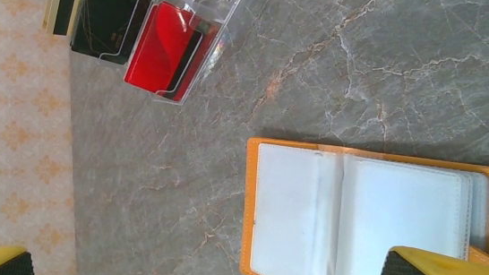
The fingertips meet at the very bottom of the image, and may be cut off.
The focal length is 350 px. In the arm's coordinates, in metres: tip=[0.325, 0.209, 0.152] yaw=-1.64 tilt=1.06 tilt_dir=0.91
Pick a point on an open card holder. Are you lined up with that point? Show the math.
Open card holder: at (381, 213)
Spot straight below the gripper: (425, 213)
Offset right in the image ≈ -0.021 m
Offset up in the image ≈ -0.003 m
Image right, in the arm's axes = (cos(yaw), sin(yaw)) = (cos(-1.64), sin(-1.64)) = (-0.069, -0.998)
Image up, in the arm's axes = (-sin(yaw), cos(yaw)) = (0.998, -0.069)
Move = offset right * image right + offset up * image up = -0.021 * (-0.069, -0.998) + (-0.003) * (0.998, -0.069) = (-0.002, 0.021) m
Goal = tip + move = (0.325, 0.209) + (-0.002, 0.021) = (0.323, 0.230) m
Length of the move = sqrt((-0.002)^2 + 0.021^2) = 0.021 m
Lined up (within 0.02 m)? 0.021 >= 0.02, so no
